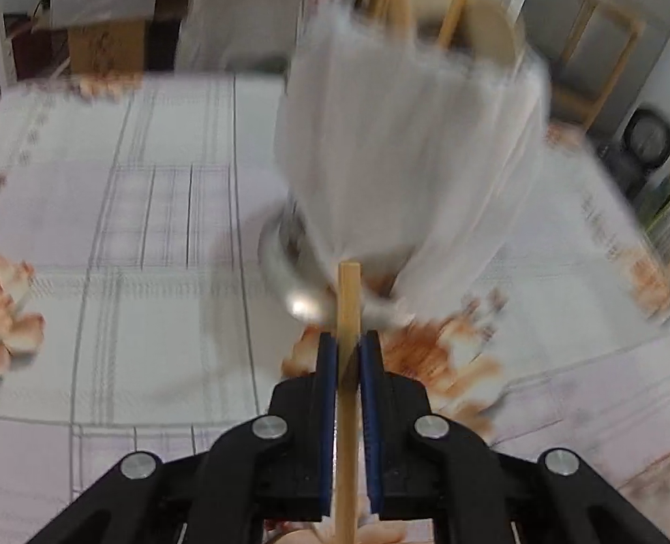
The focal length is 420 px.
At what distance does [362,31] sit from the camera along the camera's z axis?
0.129 metres

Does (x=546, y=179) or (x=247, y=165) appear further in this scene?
(x=546, y=179)

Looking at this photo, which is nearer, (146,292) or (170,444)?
(170,444)

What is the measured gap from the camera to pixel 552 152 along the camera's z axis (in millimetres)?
472

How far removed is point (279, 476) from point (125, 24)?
1158 mm

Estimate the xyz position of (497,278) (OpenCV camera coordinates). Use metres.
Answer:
(0.123, 0.006, 0.302)

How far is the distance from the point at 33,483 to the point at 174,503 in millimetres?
150

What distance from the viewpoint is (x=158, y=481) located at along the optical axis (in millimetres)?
65

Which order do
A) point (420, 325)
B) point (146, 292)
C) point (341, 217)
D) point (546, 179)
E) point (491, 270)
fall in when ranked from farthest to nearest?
point (546, 179) > point (491, 270) > point (420, 325) > point (146, 292) > point (341, 217)

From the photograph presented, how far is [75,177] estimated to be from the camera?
0.870 feet

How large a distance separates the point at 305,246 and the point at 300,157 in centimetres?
6.4

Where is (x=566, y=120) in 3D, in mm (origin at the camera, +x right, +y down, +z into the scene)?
(990, -638, 1513)

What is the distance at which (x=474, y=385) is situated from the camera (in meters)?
0.238

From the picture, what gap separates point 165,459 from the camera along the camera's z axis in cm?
17.3

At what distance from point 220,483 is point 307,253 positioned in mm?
165

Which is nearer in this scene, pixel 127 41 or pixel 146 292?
pixel 146 292

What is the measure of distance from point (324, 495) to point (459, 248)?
143 mm

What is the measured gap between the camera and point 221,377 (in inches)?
8.20

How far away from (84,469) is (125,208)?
173 millimetres

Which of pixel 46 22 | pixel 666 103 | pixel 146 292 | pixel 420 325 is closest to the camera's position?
pixel 146 292

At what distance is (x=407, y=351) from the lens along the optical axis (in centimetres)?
24.4

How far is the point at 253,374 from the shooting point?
0.701 feet

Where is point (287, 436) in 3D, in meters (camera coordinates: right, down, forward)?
(-0.009, 0.032, 0.077)
